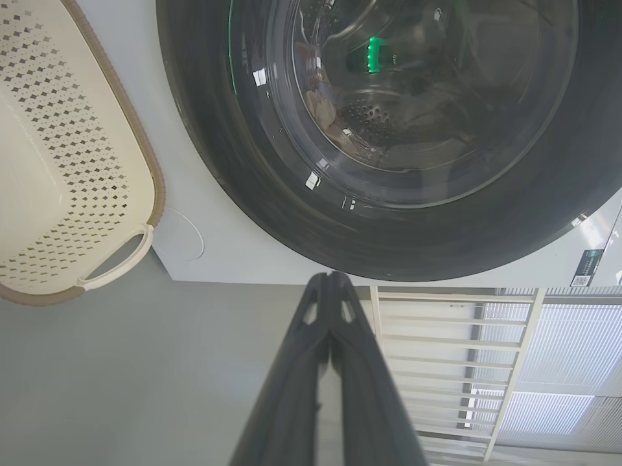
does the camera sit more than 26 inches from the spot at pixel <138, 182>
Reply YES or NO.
NO

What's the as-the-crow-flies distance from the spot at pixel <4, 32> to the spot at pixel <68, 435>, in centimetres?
49 centimetres

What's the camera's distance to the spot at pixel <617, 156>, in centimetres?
24 centimetres

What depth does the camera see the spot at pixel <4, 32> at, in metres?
0.32 metres

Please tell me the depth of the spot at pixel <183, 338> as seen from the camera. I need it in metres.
0.66 metres

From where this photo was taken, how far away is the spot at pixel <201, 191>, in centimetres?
45 centimetres

